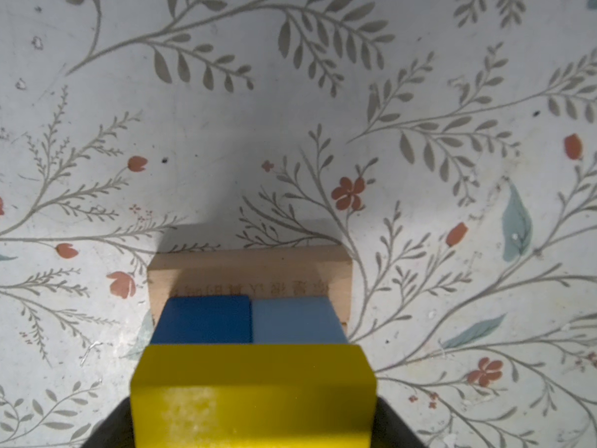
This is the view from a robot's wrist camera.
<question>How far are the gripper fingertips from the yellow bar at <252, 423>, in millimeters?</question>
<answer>14 millimetres.</answer>
